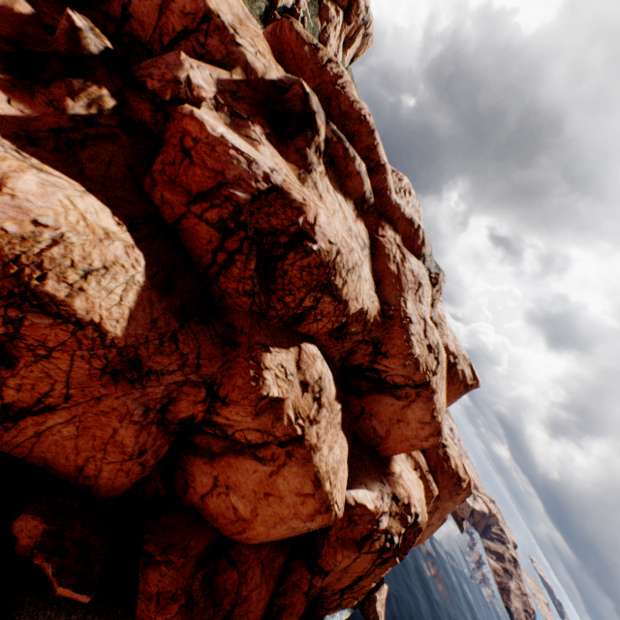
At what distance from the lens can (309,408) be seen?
74.4ft

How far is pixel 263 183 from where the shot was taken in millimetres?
20516

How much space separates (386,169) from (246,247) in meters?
20.5

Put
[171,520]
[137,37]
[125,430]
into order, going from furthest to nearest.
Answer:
1. [137,37]
2. [171,520]
3. [125,430]

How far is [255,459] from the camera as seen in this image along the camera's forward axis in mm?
22297

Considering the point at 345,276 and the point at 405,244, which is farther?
the point at 405,244

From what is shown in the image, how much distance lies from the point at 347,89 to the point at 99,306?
32.9m

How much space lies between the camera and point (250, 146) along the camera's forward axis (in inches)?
873

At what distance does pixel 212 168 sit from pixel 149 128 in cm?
575

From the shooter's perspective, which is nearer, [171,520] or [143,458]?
[143,458]

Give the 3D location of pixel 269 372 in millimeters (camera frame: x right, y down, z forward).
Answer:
(-2681, 4167, 20672)

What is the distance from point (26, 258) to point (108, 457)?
1279 centimetres

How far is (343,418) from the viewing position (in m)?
26.4

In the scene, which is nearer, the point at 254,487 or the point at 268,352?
the point at 268,352

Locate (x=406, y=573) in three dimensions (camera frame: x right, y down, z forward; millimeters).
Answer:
(17753, 48440, 57094)

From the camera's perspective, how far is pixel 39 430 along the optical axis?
17.3 metres

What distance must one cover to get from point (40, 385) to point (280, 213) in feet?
52.3

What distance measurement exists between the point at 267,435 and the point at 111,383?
10.00 m

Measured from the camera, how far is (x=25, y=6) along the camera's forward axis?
731 inches

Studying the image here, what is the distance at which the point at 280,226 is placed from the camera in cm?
1998

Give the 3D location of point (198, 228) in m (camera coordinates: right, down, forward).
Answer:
(-7.11, -5.20, 19.69)

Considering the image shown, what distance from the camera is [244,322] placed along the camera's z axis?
70.2 feet

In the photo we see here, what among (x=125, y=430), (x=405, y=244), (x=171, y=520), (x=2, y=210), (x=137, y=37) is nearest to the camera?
(x=2, y=210)
